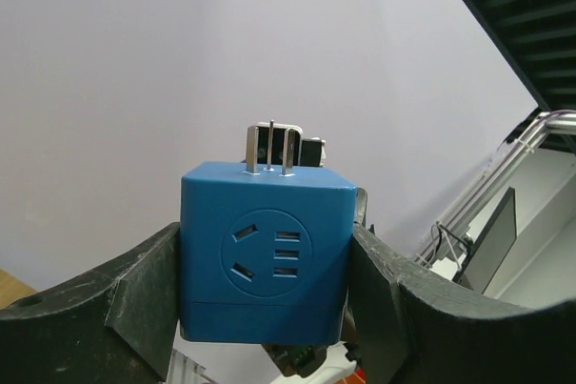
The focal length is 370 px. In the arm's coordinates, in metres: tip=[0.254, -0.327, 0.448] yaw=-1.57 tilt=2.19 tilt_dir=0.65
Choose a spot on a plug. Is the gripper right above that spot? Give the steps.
Plug: pixel (267, 229)
Spot straight below the gripper: (267, 229)
Error right in the picture ≈ -0.001 m
Error up in the picture ≈ -0.022 m
Picture right, in the arm's axes = (cos(yaw), sin(yaw)) = (cos(-1.57), sin(-1.57)) = (0.001, -1.000)
Picture up, in the arm's axes = (-sin(yaw), cos(yaw)) = (1.000, 0.001)
Move = error right * picture right + error up * picture up = -0.001 * (0.001, -1.000) + (-0.022) * (1.000, 0.001) = (-0.022, 0.001) m
New position = tip + move = (0.254, -0.327) + (-0.022, 0.001) = (0.232, -0.326) m
Length of the move = sqrt((-0.022)^2 + 0.001^2) = 0.022 m
Lined up (within 0.02 m)? 0.022 >= 0.02, so no
